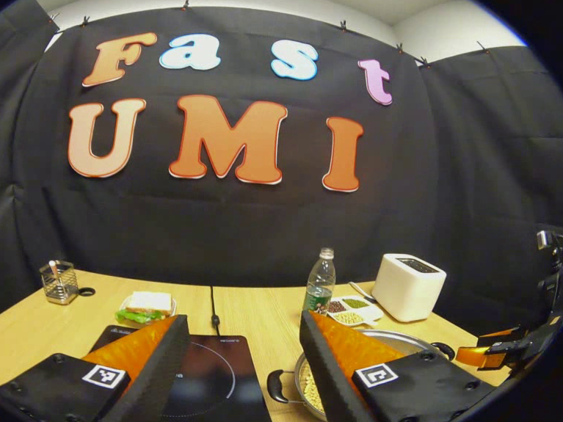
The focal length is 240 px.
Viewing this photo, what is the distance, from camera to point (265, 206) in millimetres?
775

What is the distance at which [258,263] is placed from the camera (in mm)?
789

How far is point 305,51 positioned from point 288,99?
0.311 meters

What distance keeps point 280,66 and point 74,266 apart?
1191 millimetres

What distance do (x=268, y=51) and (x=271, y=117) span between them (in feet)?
1.163

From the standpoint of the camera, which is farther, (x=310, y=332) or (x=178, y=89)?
(x=178, y=89)

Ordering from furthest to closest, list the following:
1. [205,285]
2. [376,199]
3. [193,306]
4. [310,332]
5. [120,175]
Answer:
[376,199] > [205,285] > [120,175] > [193,306] > [310,332]

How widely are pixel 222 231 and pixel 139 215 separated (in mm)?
283

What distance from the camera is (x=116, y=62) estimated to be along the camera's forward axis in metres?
0.570

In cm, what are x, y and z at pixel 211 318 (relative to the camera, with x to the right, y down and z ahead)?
(-14.7, 27.4, 45.4)

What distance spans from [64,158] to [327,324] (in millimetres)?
967

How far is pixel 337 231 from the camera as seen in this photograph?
86.3 cm

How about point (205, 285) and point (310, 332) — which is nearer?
point (310, 332)

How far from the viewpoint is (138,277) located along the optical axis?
26.61 inches

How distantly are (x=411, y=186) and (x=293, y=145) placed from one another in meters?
0.581

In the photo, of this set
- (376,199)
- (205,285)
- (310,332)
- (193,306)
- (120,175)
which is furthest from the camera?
(376,199)

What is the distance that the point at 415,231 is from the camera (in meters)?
0.960

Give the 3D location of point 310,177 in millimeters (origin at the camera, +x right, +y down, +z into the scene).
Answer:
(105, -130, 810)

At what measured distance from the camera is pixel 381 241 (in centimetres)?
92.4

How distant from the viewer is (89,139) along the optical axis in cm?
58.3

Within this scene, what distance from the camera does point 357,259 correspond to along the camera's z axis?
2.954ft

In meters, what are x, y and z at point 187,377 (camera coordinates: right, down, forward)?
(-0.117, 0.269, 0.231)

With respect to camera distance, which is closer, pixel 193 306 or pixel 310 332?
pixel 310 332
